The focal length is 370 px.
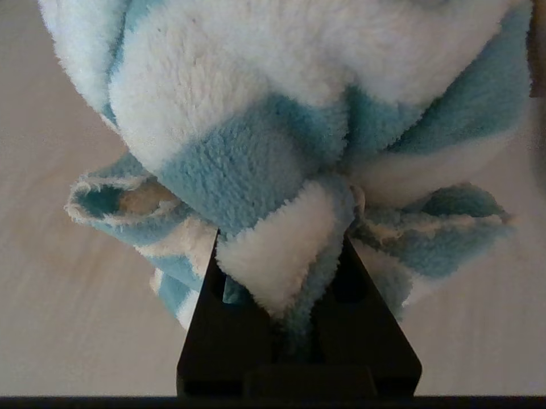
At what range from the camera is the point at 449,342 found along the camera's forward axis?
281 millimetres

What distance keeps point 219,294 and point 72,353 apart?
290 mm

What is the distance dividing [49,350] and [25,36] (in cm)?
36.7

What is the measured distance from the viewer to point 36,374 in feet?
0.984

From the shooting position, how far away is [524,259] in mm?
291

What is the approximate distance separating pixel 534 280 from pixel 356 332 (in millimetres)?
280

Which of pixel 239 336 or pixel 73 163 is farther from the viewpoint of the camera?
pixel 73 163

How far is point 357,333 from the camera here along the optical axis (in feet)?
0.245

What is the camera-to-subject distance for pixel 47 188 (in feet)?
1.156

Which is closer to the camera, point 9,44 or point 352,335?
point 352,335

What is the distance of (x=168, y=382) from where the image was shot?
0.289m

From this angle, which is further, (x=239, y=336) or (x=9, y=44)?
(x=9, y=44)

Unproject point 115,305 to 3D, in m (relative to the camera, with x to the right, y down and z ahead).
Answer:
(-0.138, 0.088, 0.310)

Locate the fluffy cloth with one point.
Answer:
(281, 130)

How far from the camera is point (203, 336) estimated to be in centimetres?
7.3

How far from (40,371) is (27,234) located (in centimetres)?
12.8

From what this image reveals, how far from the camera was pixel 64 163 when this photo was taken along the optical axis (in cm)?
35.8

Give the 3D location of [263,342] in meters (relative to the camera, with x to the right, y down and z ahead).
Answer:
(-0.002, 0.027, 0.072)
